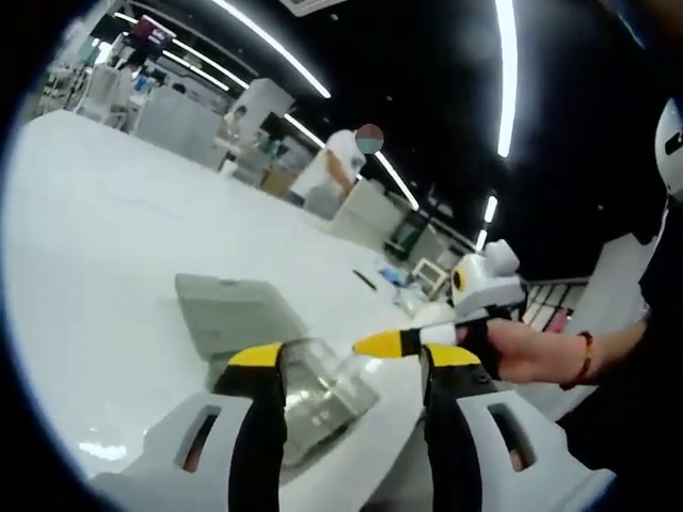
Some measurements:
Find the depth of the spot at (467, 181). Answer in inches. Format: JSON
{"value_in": 158.0}
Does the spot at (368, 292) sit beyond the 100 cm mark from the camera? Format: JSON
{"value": false}
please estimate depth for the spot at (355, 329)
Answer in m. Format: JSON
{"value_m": 0.467}
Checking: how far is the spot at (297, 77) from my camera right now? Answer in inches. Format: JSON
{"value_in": 148.4}
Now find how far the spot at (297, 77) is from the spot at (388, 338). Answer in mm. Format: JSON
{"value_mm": 5328}
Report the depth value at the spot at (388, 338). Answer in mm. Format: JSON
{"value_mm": 194}
